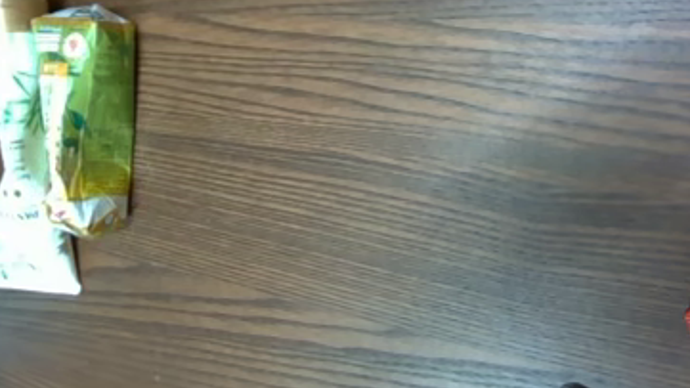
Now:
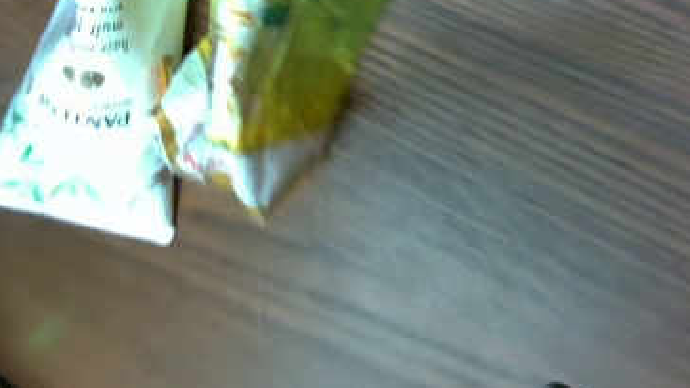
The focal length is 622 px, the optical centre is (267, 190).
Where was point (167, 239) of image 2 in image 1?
[77, 291]
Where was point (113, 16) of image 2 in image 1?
[20, 163]
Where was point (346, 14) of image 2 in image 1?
[111, 142]
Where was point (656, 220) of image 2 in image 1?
[251, 195]
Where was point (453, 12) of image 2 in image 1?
[157, 133]
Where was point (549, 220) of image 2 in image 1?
[219, 211]
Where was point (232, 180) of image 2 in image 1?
[71, 219]
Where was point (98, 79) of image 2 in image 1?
[18, 193]
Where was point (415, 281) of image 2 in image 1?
[184, 266]
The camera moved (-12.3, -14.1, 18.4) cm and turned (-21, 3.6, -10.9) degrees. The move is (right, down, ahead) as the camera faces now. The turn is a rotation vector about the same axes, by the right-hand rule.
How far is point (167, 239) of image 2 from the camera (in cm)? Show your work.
In image 1: (77, 291)
Lens distortion: small
Corrected for the turn = (77, 291) rotated by (21, -3.6, 10.9) degrees = (35, 18)
Parallax in y = 18 - 239 = -221 px
Pixels from centre = 18 - 190 = -172 px
Depth = (focal length × move down - pixels from centre × move ahead) / parallax = (622 × (-14.1) - (-172) × 18.4) / (-221) = (-8770.2 - (-3164.8)) / (-221) = -5605.4 / (-221) = 25.4 cm
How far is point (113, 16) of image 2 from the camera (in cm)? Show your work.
In image 1: (20, 163)
Lens distortion: small
Corrected for the turn = (20, 163) rotated by (21, -3.6, 10.9) degrees = (-21, -143)
Parallax in y = -143 - 16 = -159 px
Pixels from centre = -143 - 190 = -333 px
Depth = (focal length × move down - pixels from centre × move ahead) / parallax = (622 × (-14.1) - (-333) × 18.4) / (-159) = (-8770.2 - (-6127.2)) / (-159) = -2643 / (-159) = 16.6 cm
